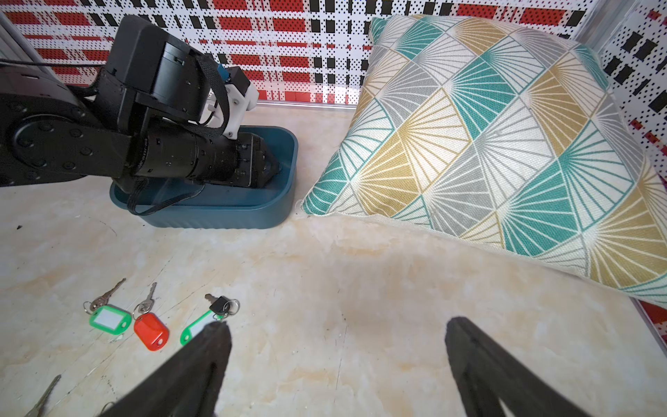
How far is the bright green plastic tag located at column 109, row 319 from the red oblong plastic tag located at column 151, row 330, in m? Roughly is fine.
0.06

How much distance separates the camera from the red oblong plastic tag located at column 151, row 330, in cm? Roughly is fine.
27

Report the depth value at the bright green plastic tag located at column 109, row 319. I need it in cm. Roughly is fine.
28

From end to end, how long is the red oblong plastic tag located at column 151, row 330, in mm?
46

